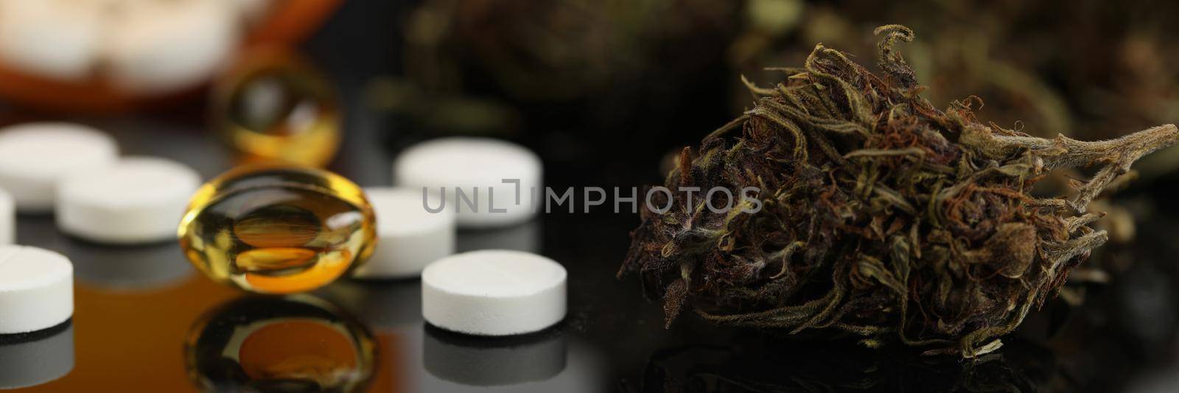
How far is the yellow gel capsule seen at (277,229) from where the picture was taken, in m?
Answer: about 0.117 metres
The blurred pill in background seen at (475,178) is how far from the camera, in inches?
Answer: about 5.5 inches
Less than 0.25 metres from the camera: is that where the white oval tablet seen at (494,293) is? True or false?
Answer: true
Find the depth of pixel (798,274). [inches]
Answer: about 4.4 inches
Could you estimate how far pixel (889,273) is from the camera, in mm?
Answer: about 110 millimetres
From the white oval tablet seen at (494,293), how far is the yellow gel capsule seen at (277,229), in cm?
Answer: about 1.4 centimetres
